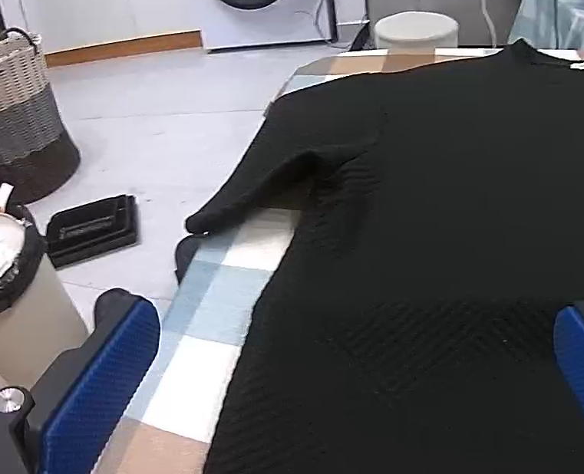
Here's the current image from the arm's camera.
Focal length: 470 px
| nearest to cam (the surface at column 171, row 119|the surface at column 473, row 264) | the surface at column 473, row 264 |
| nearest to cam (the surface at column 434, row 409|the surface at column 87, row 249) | the surface at column 434, row 409 |
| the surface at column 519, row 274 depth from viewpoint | 31.8 cm |
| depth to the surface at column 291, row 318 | 33.7 cm |
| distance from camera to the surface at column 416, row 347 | 29.9 cm |
